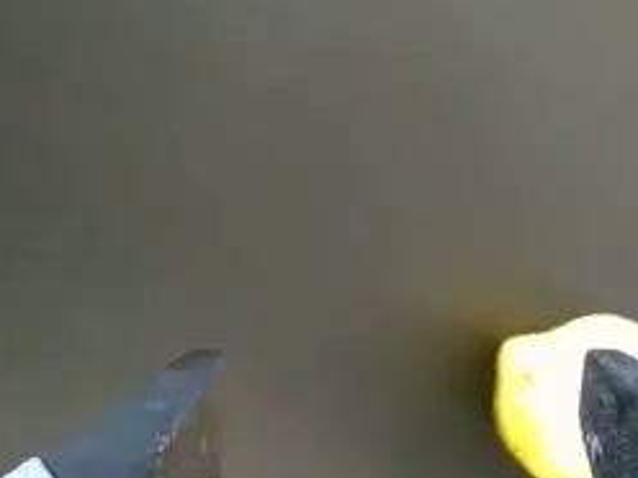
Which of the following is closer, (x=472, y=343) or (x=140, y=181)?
(x=140, y=181)

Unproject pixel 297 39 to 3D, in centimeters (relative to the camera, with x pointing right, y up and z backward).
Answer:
(-0.5, 4.5, -18.9)

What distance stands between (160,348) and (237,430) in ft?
0.097

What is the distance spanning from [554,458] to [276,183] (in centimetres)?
10.2

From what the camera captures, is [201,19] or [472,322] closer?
[201,19]

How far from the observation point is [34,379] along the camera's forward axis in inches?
6.84

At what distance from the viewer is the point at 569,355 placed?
0.711ft

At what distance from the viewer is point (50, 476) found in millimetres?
71

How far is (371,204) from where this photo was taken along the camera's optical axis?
206 millimetres

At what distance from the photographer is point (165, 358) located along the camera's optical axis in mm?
187

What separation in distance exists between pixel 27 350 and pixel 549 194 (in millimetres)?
144

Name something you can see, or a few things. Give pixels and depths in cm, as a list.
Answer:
- lemon [556, 407]: 21.3 cm

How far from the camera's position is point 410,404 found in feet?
0.734

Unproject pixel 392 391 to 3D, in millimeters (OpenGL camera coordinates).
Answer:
(19, -40, -220)

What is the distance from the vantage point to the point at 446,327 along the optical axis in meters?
0.225

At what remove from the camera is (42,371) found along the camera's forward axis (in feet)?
0.571

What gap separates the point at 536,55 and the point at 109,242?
0.123m
